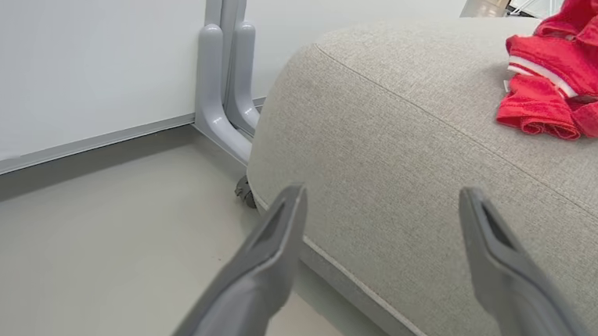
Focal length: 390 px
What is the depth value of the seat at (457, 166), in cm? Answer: 32.7 centimetres
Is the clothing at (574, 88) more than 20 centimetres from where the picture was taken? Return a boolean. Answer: true
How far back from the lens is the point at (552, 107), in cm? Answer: 30.9 centimetres
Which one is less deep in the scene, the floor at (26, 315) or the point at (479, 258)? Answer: the point at (479, 258)
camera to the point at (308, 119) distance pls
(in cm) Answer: 41.9 centimetres
